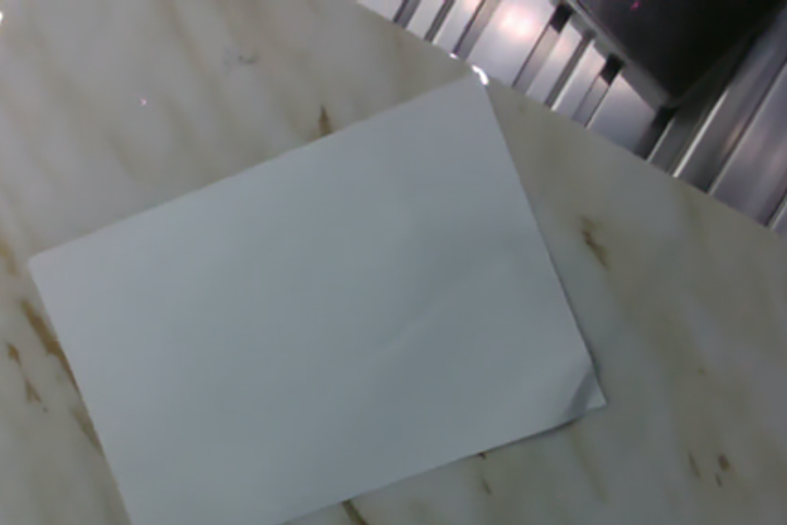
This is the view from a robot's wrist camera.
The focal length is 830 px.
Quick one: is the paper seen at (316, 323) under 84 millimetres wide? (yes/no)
No.
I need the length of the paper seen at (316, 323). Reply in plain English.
294 millimetres, roughly.
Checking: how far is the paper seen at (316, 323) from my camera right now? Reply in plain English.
I'd say 505 millimetres.
